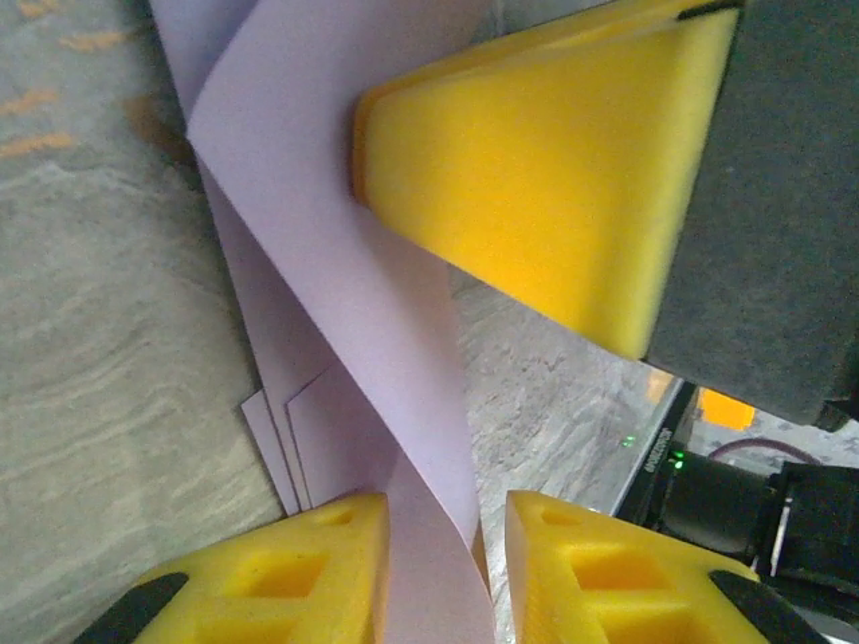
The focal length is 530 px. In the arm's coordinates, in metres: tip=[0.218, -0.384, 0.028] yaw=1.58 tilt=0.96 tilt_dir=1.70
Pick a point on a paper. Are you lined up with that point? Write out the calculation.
Paper: at (363, 376)
Where the gripper would land, going straight down: (393, 496)
Offset right in the picture ≈ -0.007 m
Offset up in the picture ≈ 0.028 m
Picture right, in the arm's axes = (cos(yaw), sin(yaw)) = (cos(1.58), sin(1.58)) = (-0.009, 1.000)
Picture up, in the arm's axes = (-sin(yaw), cos(yaw)) = (-1.000, -0.009)
Move = offset right · picture right + offset up · picture up = -0.007 · (-0.009, 1.000) + 0.028 · (-1.000, -0.009) = (-0.028, -0.007) m
New position = tip + move = (0.218, -0.384) + (-0.028, -0.007) = (0.190, -0.391) m
Length of the move = √((-0.028)² + (-0.007)²) = 0.029 m
Lined up (within 0.02 m)? 0.029 ≥ 0.02, so no
